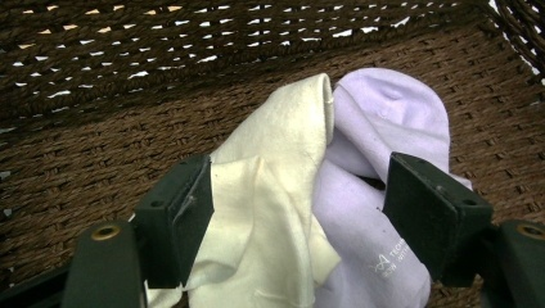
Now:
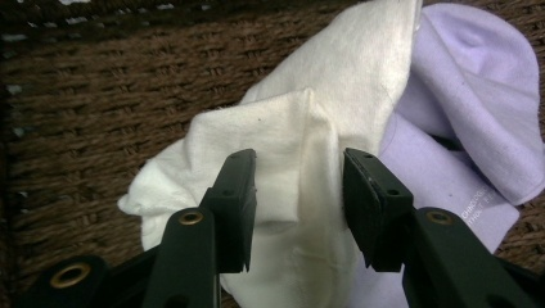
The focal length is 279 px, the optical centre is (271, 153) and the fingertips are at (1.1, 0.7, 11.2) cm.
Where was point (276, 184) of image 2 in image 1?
[232, 232]
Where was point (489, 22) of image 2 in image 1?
[402, 81]
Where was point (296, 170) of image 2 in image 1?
[248, 221]
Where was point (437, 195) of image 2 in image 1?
[373, 232]
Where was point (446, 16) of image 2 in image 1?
[369, 77]
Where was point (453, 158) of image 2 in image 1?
[383, 198]
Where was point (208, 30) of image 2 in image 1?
[173, 106]
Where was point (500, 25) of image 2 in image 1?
[411, 82]
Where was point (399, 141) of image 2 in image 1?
[335, 189]
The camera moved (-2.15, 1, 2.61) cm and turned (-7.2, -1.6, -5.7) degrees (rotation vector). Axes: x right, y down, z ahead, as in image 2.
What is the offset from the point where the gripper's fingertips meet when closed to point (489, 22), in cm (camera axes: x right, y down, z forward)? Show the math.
Same point in image 1: (402, 81)
Lens distortion: small
With the camera's turn undone = (402, 81) rotated by (7.2, 1.6, 5.7) degrees = (426, 56)
Shift in x = 426 - 489 = -63 px
Pixels from centre = 426 - 271 = 155 px
Depth = (focal length * move right - pixels from centre * move ahead) / shift = (279 * (-2.15) - 155 * 2.61) / (-63) = (-599.85 - 404.55) / (-63) = -1004.4 / (-63) = 15.9 cm
Right of the camera: about 12.5 cm
Down from the camera: about -7.6 cm
From the fingertips = (right, down, depth) - fingertips = (12.5, -7.6, 15.9) - (1.1, 0.7, 11.2) = (11.4, -8.3, 4.7) cm
Between the fingers? no
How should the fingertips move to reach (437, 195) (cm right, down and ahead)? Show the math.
Same point in image 1: (373, 232)
Lens distortion: small
With the camera's turn undone = (373, 232) rotated by (7.2, 1.6, 5.7) degrees = (372, 206)
Shift in x = 372 - 437 = -65 px
Pixels from centre = 372 - 271 = 101 px
Depth = (focal length * move right - pixels from centre * move ahead) / shift = (279 * (-2.15) - 101 * 2.61) / (-65) = (-599.85 - 263.61) / (-65) = -863.46 / (-65) = 13.3 cm
Right of the camera = (x - centre x) * depth / focal length = (437 - 271) * 13.3 / 279 = 7.9 cm
Down from the camera = (y - centre y) * depth / focal length = (195 - 153) * 13.3 / 279 = 2.0 cm
From the fingertips = (right, down, depth) - fingertips = (7.9, 2.0, 13.3) - (1.1, 0.7, 11.2) = (6.8, 1.3, 2.1) cm
Between the fingers? no
